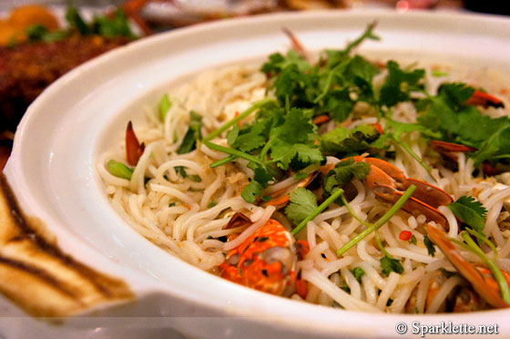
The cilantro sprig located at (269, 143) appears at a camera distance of 27.9 cm.
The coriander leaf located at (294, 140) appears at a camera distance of 27.9 cm.
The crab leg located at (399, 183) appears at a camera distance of 27.2 cm.
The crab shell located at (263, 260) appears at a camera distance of 23.4 cm.
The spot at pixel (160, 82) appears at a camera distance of 38.0 cm.
